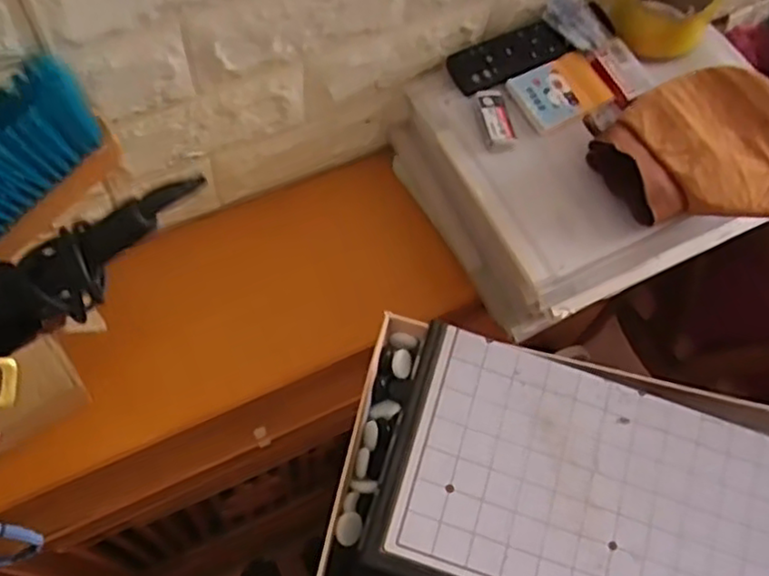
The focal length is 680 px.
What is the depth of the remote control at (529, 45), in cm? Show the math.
Edge pixels: (451, 79), (606, 16)
Actual span across the view ≈ 16.3 cm
Span in pixels = √((606 − 451)² + (79 − 16)²) = 167 px
Distance = focal length × actual span / span in pixels = 680 × 16.3 / 167 = 66.4 cm
